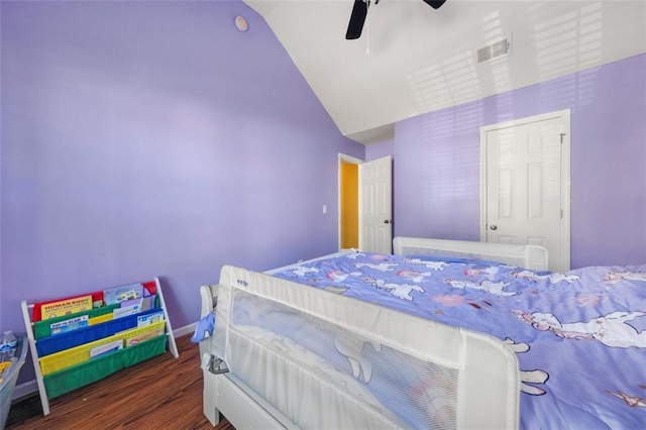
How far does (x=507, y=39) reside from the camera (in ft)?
7.08

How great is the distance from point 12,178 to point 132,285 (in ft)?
2.94

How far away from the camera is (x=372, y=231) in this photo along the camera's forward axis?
3.98 metres

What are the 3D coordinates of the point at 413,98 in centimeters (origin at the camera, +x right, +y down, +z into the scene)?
(112, -145, 297)

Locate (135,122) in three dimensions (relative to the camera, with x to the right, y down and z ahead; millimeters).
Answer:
(-1411, -696, 1800)

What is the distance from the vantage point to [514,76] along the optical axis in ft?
7.93

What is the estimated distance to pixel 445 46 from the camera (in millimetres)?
2357

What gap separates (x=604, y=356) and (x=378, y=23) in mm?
2866

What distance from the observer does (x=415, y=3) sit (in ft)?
7.06

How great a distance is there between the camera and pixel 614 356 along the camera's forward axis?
2.33ft

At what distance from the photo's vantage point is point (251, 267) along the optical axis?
2.61 metres

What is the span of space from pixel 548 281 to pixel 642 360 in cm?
76

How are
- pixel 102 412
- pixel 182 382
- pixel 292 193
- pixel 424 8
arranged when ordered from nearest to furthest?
1. pixel 102 412
2. pixel 182 382
3. pixel 424 8
4. pixel 292 193

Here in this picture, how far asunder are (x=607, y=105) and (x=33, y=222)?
442cm

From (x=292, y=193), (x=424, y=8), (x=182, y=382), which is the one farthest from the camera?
(x=292, y=193)

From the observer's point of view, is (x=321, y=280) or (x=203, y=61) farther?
(x=203, y=61)

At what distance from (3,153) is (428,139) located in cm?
368

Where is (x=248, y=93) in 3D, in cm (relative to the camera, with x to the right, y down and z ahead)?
(-79, -130, 255)

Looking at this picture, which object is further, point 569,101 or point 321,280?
point 569,101

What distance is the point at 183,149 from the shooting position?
205 cm

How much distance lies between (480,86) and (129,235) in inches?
143

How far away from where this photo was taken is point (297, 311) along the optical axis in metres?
0.88

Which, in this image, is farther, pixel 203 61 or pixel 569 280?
pixel 203 61
